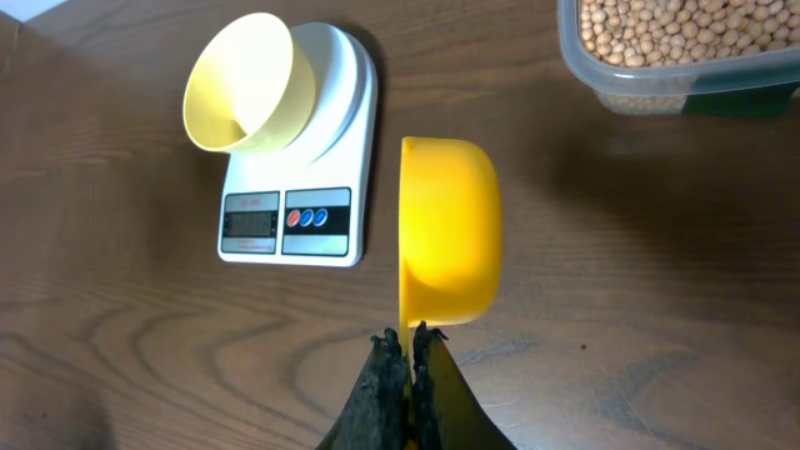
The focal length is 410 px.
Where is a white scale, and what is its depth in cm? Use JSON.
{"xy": [295, 188], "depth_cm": 34.7}
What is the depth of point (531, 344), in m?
0.26
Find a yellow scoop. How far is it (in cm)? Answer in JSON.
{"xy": [451, 210], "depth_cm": 9.9}
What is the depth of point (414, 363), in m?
0.08
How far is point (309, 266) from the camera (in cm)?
34.7
